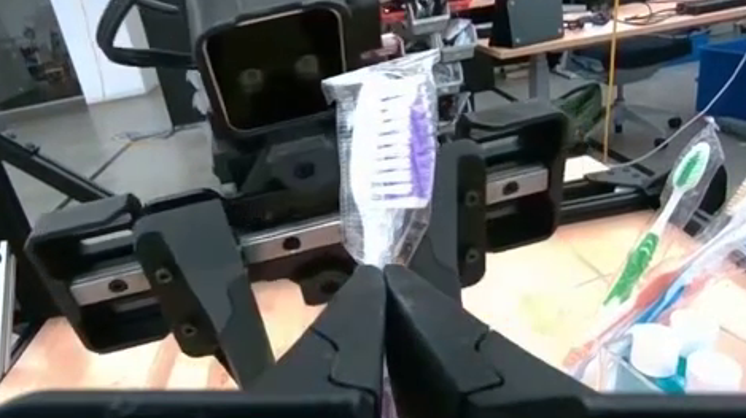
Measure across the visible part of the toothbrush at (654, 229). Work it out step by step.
True size ≈ 12.2 cm
Opposite edges: (610, 303), (707, 143)
Size in the image = √((707 - 610)² + (303 - 143)²) = 187 px
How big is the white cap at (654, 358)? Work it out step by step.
True size ≈ 2.8 cm
Opposite edges: (654, 325), (654, 377)
Size in the image = 377 - 325 = 52 px
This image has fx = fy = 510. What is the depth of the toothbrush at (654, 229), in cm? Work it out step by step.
Depth = focal length × true size / size in the image = 510 × 12.2 / 187 = 33.3 cm
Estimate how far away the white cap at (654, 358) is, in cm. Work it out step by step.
Depth = focal length × true size / size in the image = 510 × 2.8 / 52 = 27.5 cm
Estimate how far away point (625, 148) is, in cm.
275.8
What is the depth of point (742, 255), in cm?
27.0
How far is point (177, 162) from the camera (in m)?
3.624
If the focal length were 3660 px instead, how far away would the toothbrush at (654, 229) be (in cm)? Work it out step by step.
Depth = focal length × true size / size in the image = 3660 × 12.2 / 187 = 238.8 cm
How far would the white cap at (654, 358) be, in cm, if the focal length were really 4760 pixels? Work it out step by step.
Depth = focal length × true size / size in the image = 4760 × 2.8 / 52 = 256.3 cm
